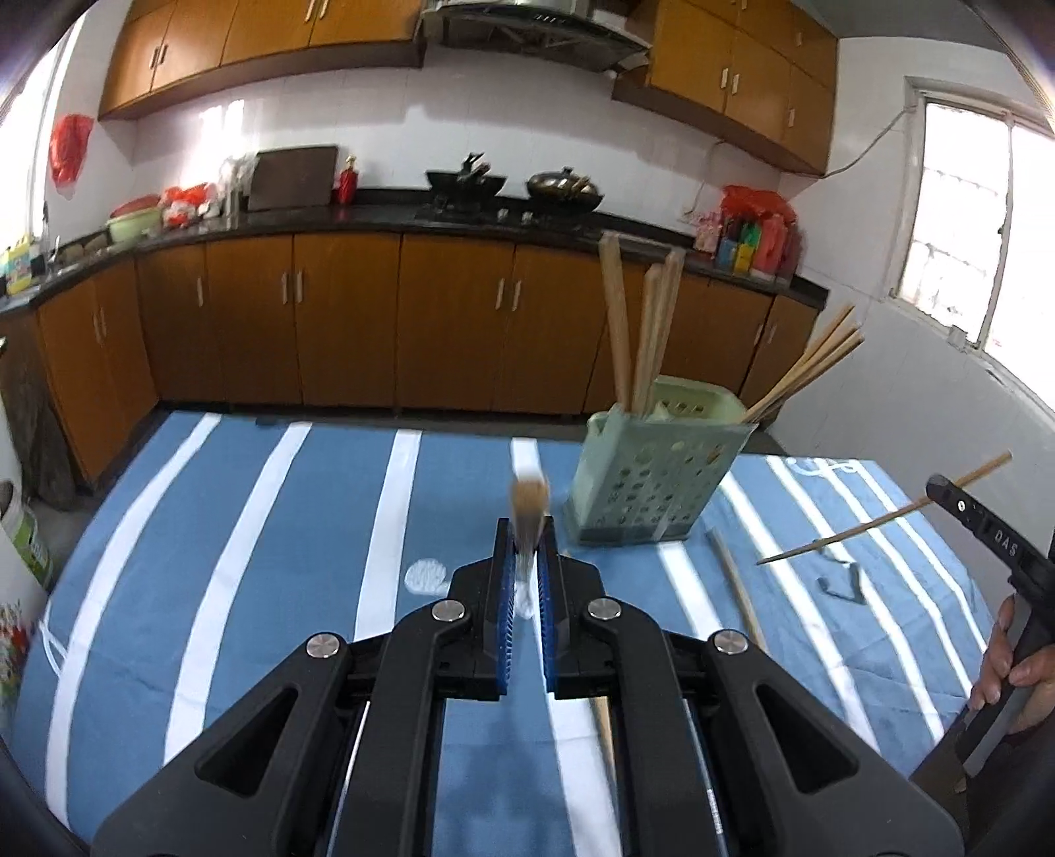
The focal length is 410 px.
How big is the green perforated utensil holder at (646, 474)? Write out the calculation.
Physical size ~ 17.4 cm
Opposite edges: (596, 543), (698, 382)
Size in pixels = sqrt((698 - 596)**2 + (543 - 382)**2) = 191 px
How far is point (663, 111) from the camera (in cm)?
144.0
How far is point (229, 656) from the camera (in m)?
0.20
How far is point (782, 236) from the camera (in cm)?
155.9
